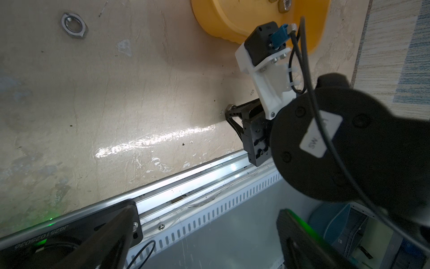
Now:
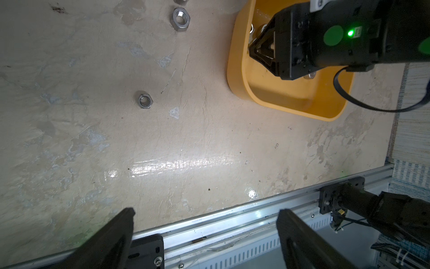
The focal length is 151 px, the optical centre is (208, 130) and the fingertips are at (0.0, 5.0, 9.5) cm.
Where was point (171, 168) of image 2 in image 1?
[132, 121]
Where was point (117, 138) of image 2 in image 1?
[42, 83]
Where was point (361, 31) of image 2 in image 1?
out of view
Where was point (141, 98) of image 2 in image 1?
[66, 19]
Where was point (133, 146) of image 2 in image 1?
[71, 95]
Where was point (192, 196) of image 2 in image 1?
[164, 154]
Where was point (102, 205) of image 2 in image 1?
[42, 175]
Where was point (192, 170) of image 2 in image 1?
[159, 123]
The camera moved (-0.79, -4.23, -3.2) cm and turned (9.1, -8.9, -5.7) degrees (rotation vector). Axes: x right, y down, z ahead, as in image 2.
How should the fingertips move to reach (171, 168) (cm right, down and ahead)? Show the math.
Match in image 1: (132, 121)
Lens distortion: small, but non-square pixels can throw off triangulation
Depth ~ 24.1 cm
Right of the camera ~ -6.0 cm
Down from the camera ~ 5.6 cm
Offset = (right, down, depth) - fingertips = (-6.0, 5.6, 24.1) - (0.0, 5.0, 9.5) = (-6.0, 0.6, 14.6) cm
Between the fingers? no
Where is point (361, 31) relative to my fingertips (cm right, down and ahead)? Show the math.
Match in image 1: out of view, so can't triangulate
Depth ~ 11.8 cm
Right of the camera ~ 12.0 cm
Down from the camera ~ -7.3 cm
Offset = (right, down, depth) - fingertips = (12.0, -7.3, 11.8) - (0.0, 5.0, 9.5) = (12.0, -12.3, 2.3) cm
Between the fingers? no
